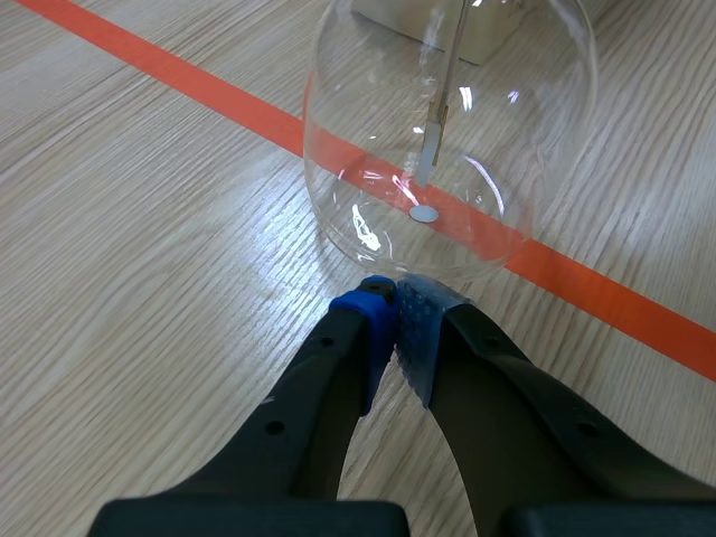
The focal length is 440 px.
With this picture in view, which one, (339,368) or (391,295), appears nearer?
(339,368)

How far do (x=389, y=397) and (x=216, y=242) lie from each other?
0.094 meters

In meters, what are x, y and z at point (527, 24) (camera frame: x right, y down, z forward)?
(0.099, -0.152, 0.260)

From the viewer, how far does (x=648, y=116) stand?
224 mm

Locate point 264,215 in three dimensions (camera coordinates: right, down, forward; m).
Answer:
(-0.041, -0.027, 0.188)

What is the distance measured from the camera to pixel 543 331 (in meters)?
0.165

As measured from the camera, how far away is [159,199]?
0.629 ft

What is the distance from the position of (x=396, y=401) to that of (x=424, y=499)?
0.104ft

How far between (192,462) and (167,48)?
0.221 m

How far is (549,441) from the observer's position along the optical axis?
2.60 inches

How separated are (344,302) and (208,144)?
13.9 cm

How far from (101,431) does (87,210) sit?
9.6 centimetres

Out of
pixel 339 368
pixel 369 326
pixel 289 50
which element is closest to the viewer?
pixel 339 368

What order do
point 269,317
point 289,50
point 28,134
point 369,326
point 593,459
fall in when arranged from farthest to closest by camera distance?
point 289,50
point 28,134
point 269,317
point 369,326
point 593,459

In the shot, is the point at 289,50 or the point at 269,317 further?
the point at 289,50

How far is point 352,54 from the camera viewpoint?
24.1 centimetres

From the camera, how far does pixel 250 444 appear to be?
0.209 ft

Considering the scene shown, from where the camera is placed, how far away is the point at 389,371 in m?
0.156

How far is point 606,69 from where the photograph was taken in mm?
242

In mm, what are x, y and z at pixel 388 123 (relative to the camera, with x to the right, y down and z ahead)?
(13, -75, 213)

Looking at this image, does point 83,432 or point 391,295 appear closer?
point 391,295

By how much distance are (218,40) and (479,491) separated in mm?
260

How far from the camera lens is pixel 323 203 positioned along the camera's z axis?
19.1 cm
